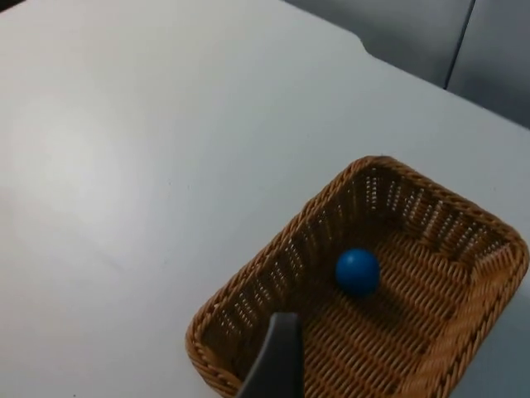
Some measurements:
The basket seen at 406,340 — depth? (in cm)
47.8 cm
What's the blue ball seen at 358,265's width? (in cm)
4.1 cm
